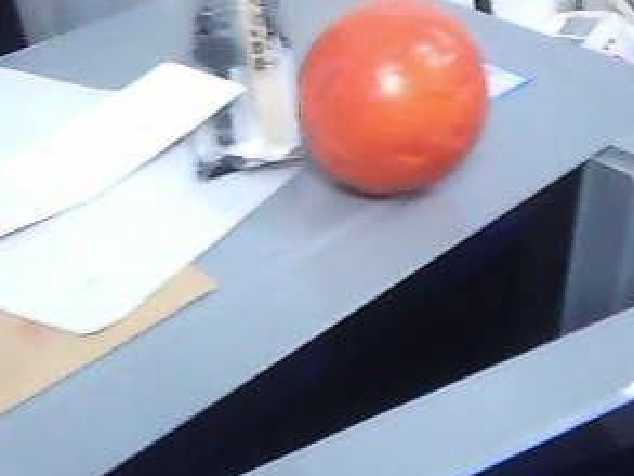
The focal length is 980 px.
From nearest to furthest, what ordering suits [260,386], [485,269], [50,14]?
[260,386]
[485,269]
[50,14]

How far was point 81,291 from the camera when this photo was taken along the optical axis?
0.359 meters

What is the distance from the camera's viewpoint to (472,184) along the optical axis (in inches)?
16.36

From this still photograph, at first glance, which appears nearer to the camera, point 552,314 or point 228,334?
point 228,334

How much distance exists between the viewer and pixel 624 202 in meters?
0.436

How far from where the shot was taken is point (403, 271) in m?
0.371

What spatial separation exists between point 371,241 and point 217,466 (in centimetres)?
10.8

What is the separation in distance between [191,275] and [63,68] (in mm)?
193

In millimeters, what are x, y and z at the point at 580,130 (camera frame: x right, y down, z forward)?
(121, -49, 450)

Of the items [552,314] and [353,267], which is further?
[552,314]

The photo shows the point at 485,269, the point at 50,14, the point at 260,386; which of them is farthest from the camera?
the point at 50,14

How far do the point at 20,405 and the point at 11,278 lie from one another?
6.6 cm

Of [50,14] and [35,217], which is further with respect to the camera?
[50,14]

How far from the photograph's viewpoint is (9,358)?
0.333m

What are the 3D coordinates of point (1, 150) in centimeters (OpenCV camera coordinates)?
(-14.2, -3.9, 44.1)

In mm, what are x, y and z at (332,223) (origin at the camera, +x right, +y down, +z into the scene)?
(6, -6, 394)

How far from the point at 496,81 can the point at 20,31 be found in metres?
0.376

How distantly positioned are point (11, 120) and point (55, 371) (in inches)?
7.00

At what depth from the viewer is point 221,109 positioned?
451mm

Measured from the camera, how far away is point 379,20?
37.2 cm

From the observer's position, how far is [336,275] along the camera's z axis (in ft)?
1.208

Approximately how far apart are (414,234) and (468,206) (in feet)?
0.099

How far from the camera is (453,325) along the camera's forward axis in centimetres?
41.5
